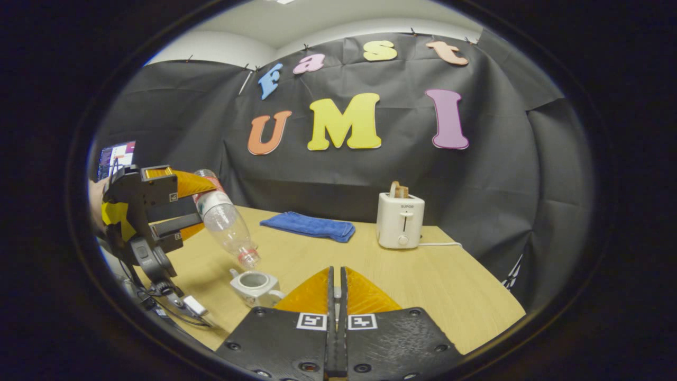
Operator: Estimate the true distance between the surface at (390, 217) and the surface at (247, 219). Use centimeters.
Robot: about 62.4 cm
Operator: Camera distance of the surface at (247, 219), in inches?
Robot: about 27.2 in
